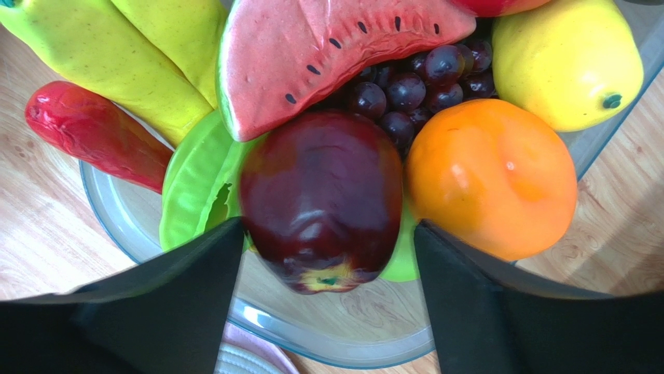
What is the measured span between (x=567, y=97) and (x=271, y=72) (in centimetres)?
13.4

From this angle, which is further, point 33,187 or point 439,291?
point 33,187

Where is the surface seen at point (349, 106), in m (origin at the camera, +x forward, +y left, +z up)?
(0.170, -0.011, 0.040)

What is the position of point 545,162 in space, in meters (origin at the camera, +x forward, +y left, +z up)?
(0.148, -0.097, 0.010)

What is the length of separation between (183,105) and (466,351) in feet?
0.549

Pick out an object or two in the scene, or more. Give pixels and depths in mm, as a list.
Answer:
- bowl [327,327]: 204 mm
- orange fruit [491,175]: 140 mm
- dark red apple [323,204]: 115 mm
- watermelon slice [327,55]: 145 mm
- lemon [565,58]: 152 mm
- red chilli [97,132]: 151 mm

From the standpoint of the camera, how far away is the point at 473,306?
0.085 m

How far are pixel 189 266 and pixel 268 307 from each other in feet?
0.398

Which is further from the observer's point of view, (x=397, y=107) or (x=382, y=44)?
(x=397, y=107)

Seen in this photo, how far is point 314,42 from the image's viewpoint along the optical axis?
14.2cm

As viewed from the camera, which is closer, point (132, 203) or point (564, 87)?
point (564, 87)

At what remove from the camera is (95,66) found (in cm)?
12.2

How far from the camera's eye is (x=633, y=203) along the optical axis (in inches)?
10.49

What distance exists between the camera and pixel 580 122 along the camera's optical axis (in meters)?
0.156

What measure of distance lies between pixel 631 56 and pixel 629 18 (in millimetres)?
47

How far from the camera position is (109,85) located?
13.5cm

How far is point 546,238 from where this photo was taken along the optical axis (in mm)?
147

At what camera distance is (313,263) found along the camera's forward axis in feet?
0.383
